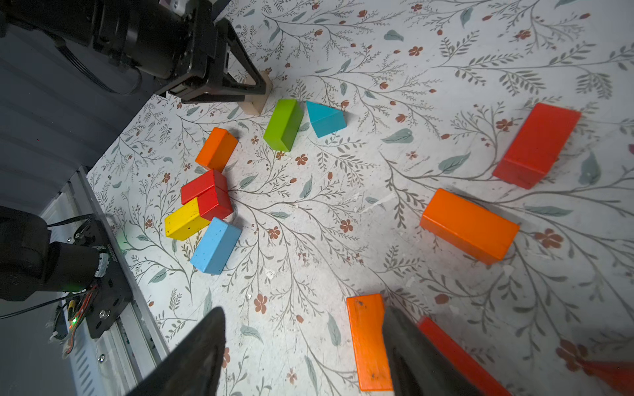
**I'm aiming for the green brick: left or right from here?**
left

**gripper has to go left to reach the blue block at x=214, y=249? Answer yes or no.**
yes

**Compute the up-down displacement of the green brick from the gripper's pointing axis in the gripper frame. Measure in centimetres.**
up 4.2

**My fingers vs the small orange block at x=212, y=158: how far apart, left to right in centimetres?**
left 13.9

